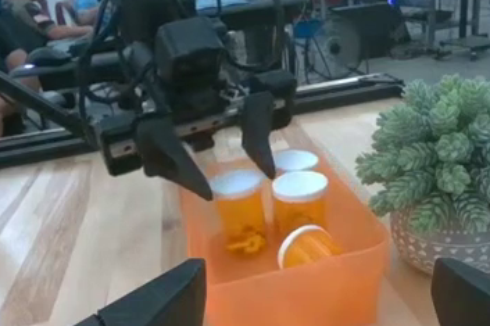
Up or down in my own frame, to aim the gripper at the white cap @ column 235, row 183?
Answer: down
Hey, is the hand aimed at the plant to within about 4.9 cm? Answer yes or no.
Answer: no
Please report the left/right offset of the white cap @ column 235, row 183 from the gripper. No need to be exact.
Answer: 5 cm to the left
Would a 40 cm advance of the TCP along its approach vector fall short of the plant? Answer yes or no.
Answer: no
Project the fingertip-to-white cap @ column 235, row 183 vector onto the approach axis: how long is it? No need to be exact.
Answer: 26 cm
